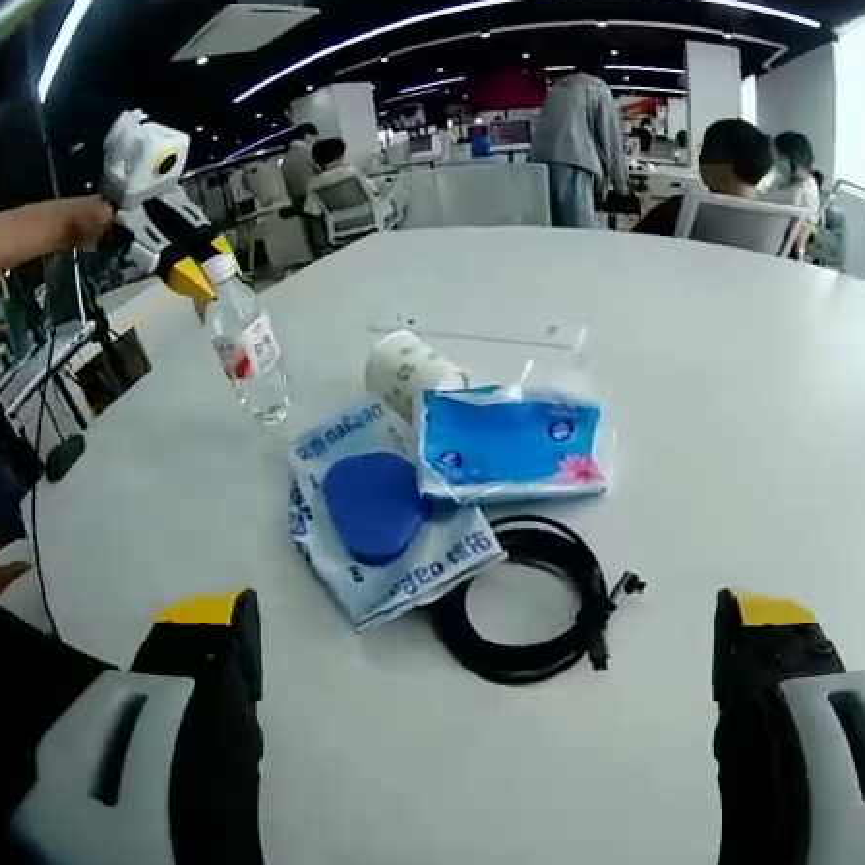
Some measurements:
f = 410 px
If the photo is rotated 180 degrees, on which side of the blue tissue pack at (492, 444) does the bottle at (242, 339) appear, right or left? right
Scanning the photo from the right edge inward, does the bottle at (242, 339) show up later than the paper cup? yes
